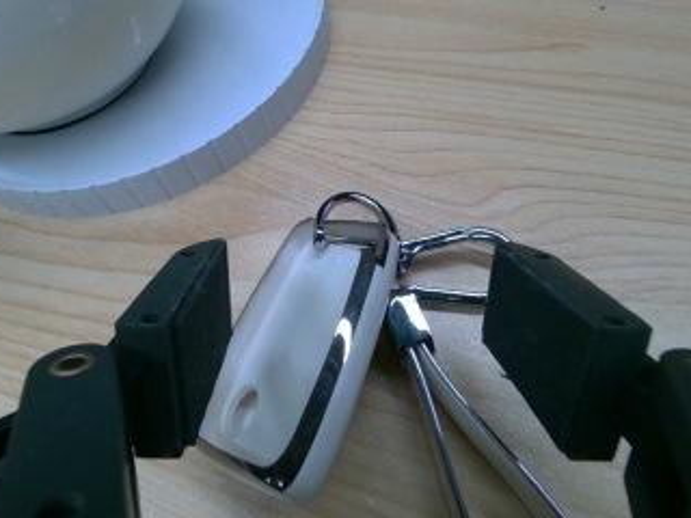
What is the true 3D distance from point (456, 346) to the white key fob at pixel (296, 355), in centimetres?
I get 4.4 centimetres.
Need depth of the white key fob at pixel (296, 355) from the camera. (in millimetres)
112 millimetres from the camera.
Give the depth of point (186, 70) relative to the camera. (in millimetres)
It's about 167 millimetres away.
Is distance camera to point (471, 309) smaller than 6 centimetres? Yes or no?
No
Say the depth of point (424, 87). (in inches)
Roughly 6.8 inches.
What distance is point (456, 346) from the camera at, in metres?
0.127 metres from the camera.
